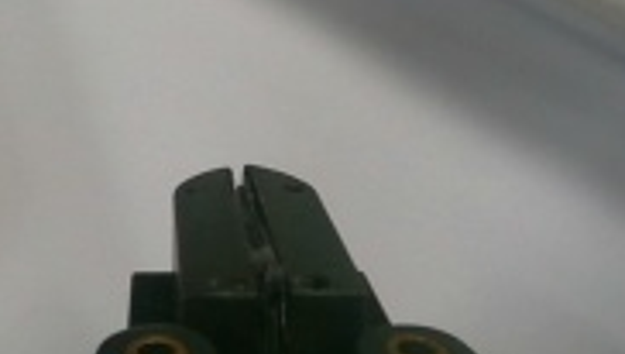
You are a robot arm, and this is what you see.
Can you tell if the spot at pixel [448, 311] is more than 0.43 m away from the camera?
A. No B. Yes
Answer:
A.
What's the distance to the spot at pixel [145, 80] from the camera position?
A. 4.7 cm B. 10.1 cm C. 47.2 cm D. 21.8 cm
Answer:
D.
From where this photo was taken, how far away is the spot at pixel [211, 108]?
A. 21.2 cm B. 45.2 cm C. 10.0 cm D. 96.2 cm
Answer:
A.
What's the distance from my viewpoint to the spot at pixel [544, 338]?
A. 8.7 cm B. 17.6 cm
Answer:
B.
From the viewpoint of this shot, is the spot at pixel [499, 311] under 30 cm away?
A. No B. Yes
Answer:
B.
